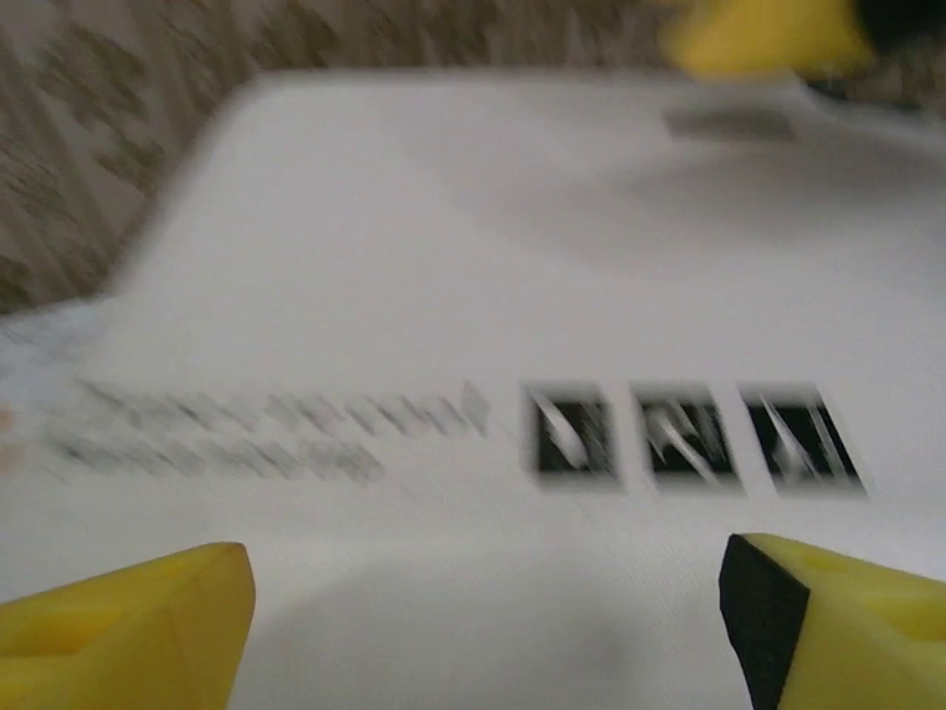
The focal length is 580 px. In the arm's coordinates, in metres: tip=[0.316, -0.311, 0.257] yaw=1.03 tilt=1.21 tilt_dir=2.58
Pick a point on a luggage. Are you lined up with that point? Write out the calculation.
Luggage: at (488, 238)
Spot straight below the gripper: (483, 621)
Gap right in the image: about 0.003 m
Gap up in the image: about 0.118 m
Image right, in the arm's axes = (cos(yaw), sin(yaw)) = (cos(1.03), sin(1.03)) = (0.515, 0.857)
Image up, in the arm's axes = (-sin(yaw), cos(yaw)) = (-0.857, 0.515)
Move = gap right * image right + gap up * image up = 0.003 * (0.515, 0.857) + 0.118 * (-0.857, 0.515) = (-0.100, 0.063) m
Goal = tip + move = (0.316, -0.311) + (-0.100, 0.063) = (0.216, -0.248) m
Distance to move = sqrt((-0.100)^2 + 0.063^2) = 0.118 m
Lined up (within 0.02 m)? 0.118 >= 0.02, so no
